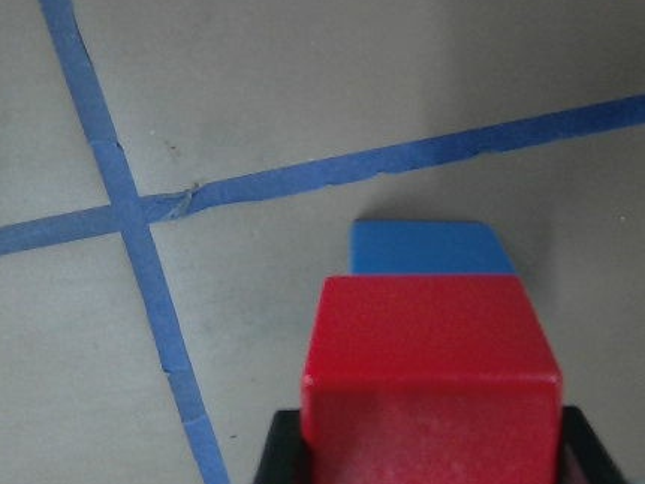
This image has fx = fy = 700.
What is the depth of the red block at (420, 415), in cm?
14.0
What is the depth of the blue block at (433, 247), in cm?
21.9
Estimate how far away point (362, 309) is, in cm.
16.4
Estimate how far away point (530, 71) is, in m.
0.226
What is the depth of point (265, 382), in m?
0.259
